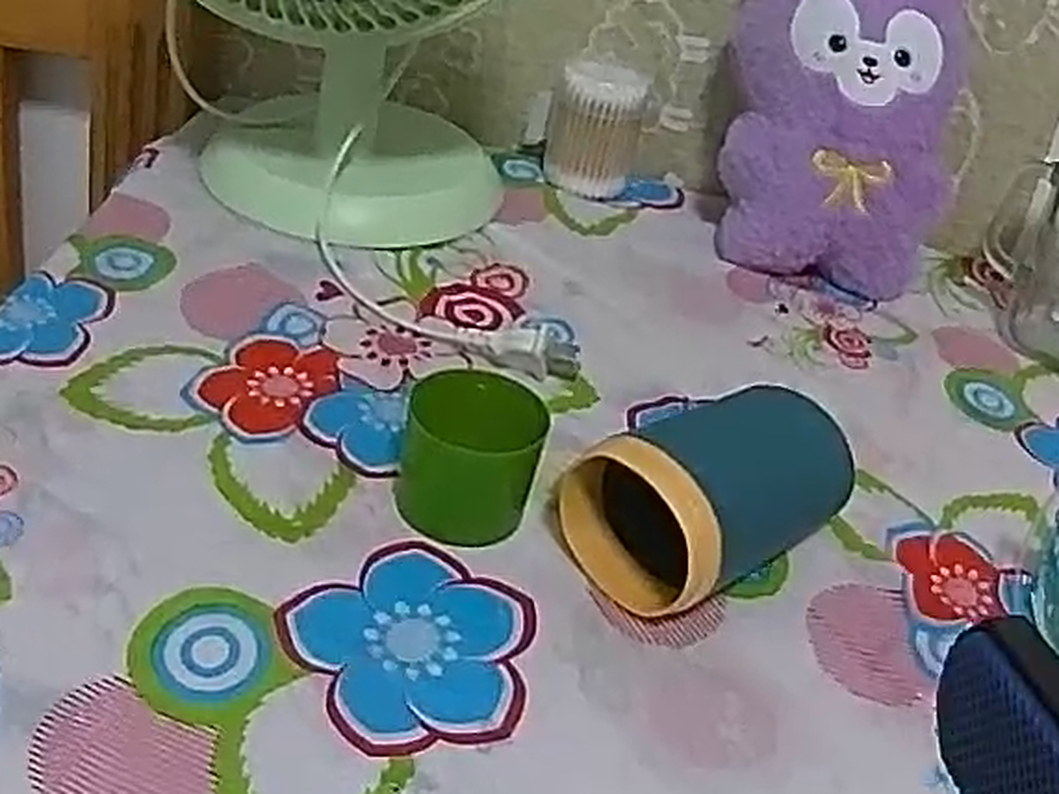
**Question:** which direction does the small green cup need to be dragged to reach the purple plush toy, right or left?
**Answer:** Right.

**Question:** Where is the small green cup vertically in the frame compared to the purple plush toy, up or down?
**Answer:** Down.

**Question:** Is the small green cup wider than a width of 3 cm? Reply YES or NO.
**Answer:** YES.

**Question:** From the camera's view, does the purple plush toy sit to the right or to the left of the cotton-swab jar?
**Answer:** Right.

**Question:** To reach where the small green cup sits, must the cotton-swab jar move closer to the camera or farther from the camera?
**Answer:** Closer.

